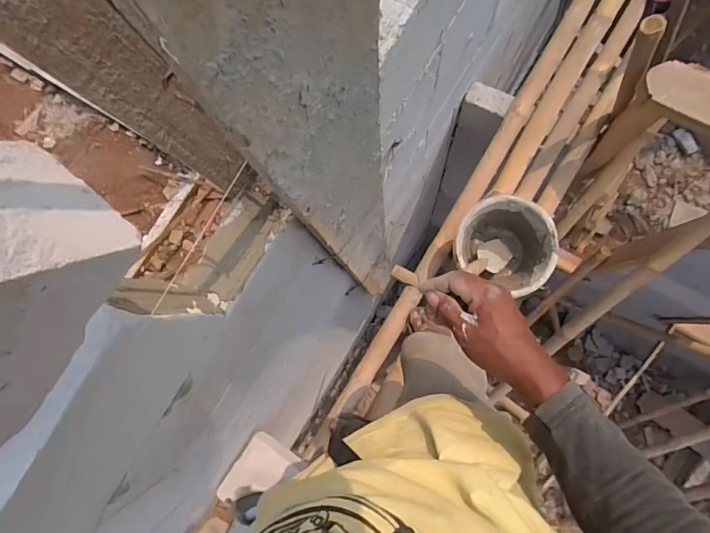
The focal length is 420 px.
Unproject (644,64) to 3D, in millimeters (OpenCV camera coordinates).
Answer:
(716, -499, 1048)

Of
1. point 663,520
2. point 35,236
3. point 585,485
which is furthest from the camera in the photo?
point 585,485

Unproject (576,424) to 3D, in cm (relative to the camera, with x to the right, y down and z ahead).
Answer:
(18.2, 13.0, 34.9)

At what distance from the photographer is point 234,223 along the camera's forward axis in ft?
1.787

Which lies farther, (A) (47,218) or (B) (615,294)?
(B) (615,294)

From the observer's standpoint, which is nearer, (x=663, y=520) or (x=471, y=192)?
(x=663, y=520)

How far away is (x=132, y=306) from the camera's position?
1.187 feet

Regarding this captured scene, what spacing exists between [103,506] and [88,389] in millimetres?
273

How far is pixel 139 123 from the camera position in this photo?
1.217 ft

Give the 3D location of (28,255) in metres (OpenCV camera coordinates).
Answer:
(-0.113, -0.004, 0.147)

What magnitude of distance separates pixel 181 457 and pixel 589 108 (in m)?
1.436

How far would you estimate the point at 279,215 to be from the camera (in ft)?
1.762

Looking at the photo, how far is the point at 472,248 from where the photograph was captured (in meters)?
1.262

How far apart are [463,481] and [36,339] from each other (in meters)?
0.314

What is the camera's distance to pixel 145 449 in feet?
1.781

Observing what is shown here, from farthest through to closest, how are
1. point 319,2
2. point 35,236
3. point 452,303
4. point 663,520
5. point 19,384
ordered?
point 452,303 > point 663,520 > point 319,2 > point 19,384 > point 35,236

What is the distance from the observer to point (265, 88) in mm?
271

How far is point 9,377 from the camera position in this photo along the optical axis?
18.4cm

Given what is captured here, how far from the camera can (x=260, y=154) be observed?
1.044ft

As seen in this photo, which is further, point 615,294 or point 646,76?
point 615,294

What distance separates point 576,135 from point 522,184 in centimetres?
21.5

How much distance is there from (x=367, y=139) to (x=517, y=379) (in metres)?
0.335

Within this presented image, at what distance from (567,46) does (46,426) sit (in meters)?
1.621
